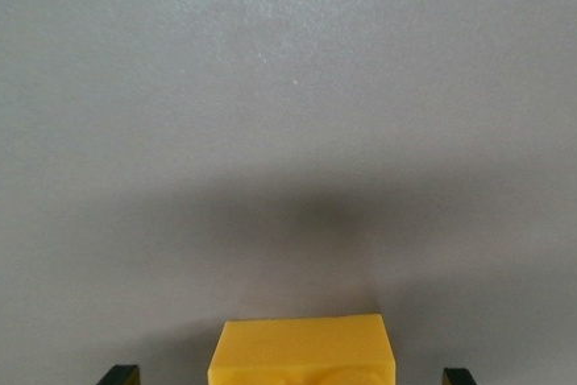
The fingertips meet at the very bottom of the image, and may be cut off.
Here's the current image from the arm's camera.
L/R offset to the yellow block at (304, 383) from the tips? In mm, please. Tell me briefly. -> About 4 millimeters to the right.
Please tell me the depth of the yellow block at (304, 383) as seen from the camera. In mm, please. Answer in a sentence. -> The yellow block at (304, 383) sits about 166 millimeters away.
